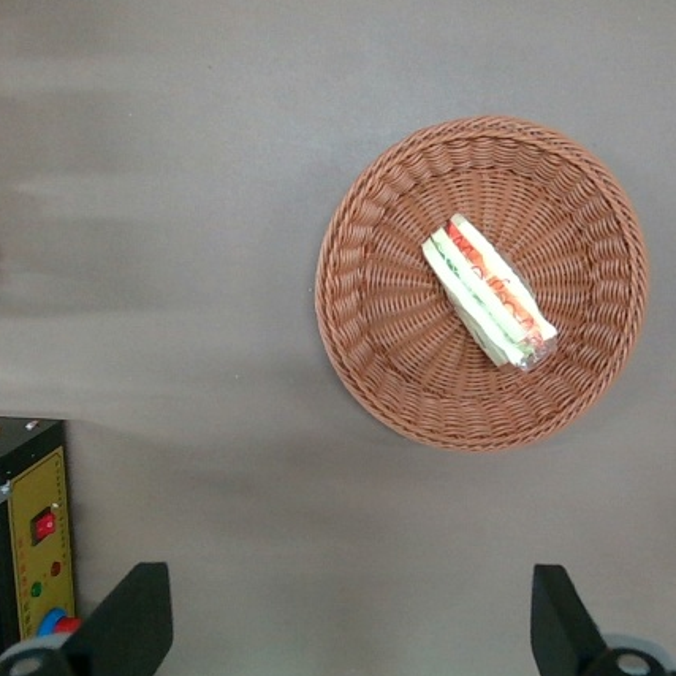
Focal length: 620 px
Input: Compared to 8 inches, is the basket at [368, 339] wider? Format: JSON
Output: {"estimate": true}
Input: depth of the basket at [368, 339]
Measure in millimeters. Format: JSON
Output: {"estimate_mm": 583}
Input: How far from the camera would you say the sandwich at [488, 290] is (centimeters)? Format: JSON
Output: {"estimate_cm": 50.3}
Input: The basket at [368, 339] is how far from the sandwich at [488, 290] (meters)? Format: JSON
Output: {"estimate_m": 0.135}
